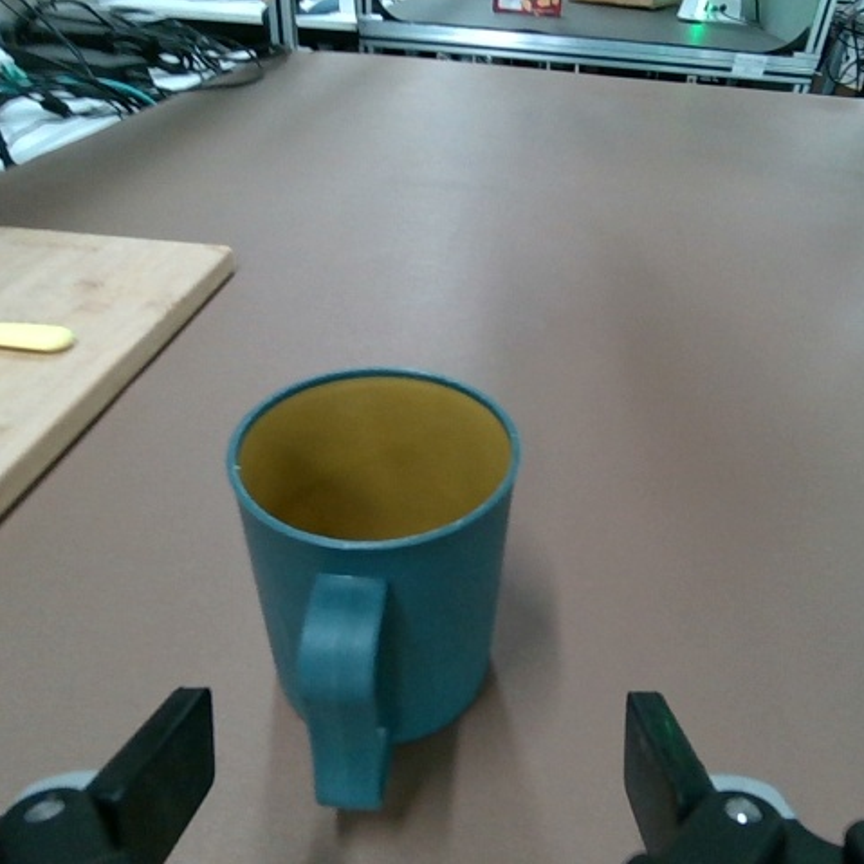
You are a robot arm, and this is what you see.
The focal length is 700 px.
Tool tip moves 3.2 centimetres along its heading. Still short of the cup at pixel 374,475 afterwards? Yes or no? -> yes
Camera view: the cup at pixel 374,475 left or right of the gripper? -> left
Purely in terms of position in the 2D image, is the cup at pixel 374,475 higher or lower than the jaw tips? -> higher
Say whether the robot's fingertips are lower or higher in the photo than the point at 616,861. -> higher
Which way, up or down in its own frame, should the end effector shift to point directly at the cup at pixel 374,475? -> up
